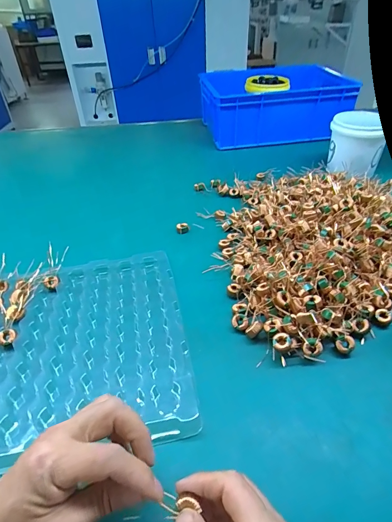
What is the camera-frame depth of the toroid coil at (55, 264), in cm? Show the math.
Opposite edges: (68, 246), (49, 291)
True size across the line of sight ≈ 7.5 cm
Size in pixels = √((68 − 49)² + (291 − 246)²) = 49 px
Focal length ≈ 330 px
Depth = focal length × true size / size in pixels = 330 × 7.5 / 49 = 50.5 cm
